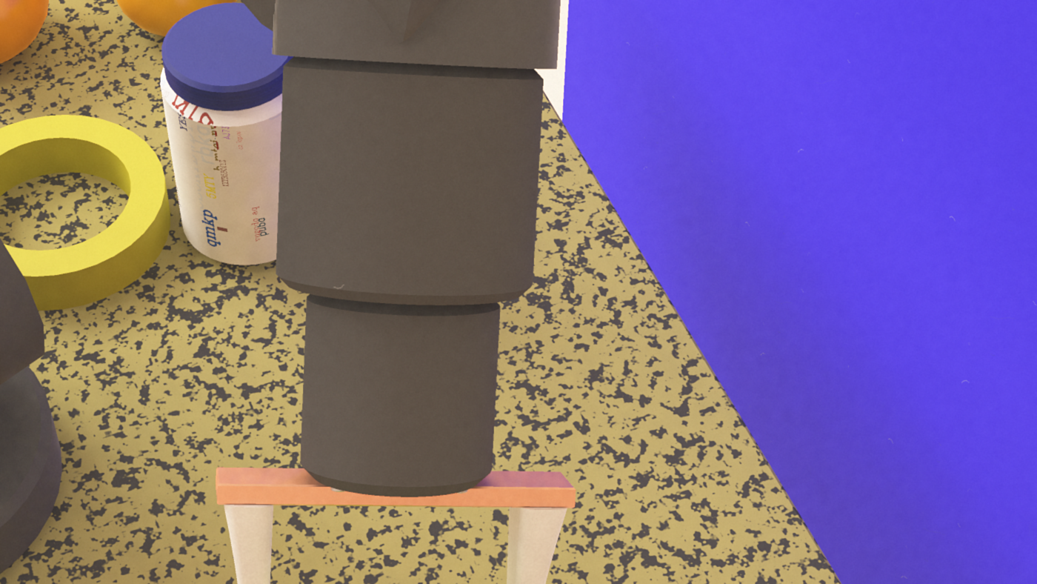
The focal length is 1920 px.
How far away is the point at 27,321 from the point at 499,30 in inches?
12.68

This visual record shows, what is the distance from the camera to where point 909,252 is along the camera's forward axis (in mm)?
985

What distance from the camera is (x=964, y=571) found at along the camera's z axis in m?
1.024

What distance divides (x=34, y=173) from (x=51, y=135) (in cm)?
2.4

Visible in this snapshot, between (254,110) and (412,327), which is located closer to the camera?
(412,327)

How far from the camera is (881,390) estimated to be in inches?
41.71

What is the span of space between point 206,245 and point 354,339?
0.407 meters

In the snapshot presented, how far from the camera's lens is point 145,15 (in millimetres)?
999

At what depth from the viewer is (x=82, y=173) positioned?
96.2 cm

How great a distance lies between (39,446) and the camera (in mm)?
806

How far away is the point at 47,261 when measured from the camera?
0.890 meters

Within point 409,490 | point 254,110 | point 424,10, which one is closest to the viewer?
point 424,10

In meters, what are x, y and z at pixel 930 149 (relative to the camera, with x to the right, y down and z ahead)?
(0.201, -0.070, 0.934)

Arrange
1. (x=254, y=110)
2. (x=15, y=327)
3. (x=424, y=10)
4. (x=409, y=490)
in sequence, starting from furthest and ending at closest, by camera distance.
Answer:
(x=254, y=110), (x=15, y=327), (x=409, y=490), (x=424, y=10)

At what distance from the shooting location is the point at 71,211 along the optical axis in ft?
3.099

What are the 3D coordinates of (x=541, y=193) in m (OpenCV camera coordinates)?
(0.011, -0.050, 0.961)

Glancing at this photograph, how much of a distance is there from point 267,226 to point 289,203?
38.1cm

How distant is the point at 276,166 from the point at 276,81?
0.155 ft

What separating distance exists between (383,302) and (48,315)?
1.413 ft

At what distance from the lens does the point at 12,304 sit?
2.439 ft

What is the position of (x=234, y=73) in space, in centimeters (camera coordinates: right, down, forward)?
(-12.5, -9.6, 84.2)

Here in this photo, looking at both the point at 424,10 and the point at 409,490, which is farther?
the point at 409,490
